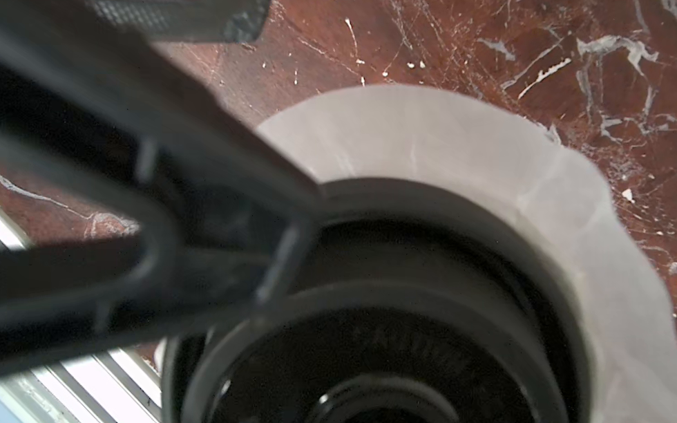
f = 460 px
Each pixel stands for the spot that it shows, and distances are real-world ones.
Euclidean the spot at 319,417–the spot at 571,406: 5.0 cm
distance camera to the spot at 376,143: 8.9 cm
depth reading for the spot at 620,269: 9.0 cm
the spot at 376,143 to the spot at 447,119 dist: 1.4 cm
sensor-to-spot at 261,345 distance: 8.0 cm
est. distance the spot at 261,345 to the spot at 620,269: 7.0 cm
